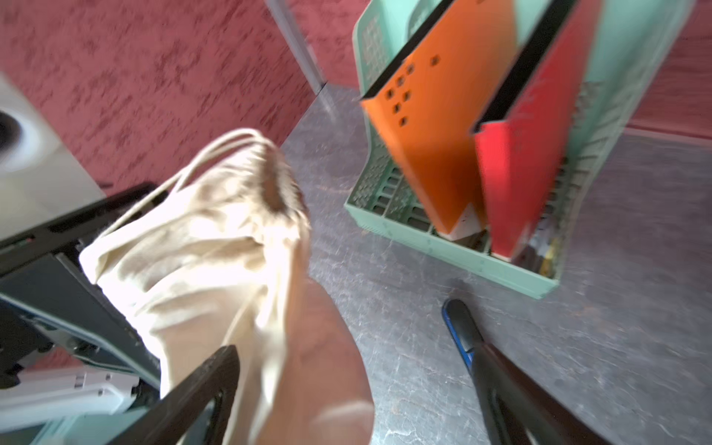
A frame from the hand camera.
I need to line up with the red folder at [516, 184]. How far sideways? 14.8 cm right
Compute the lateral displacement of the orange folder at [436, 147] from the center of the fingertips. 9.2 cm right
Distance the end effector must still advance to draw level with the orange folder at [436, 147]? roughly 22.1 cm
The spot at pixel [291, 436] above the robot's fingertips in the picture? no
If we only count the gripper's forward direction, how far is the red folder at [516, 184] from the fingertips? roughly 15.4 cm
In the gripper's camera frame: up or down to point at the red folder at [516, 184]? up
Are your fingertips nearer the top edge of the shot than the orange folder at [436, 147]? no
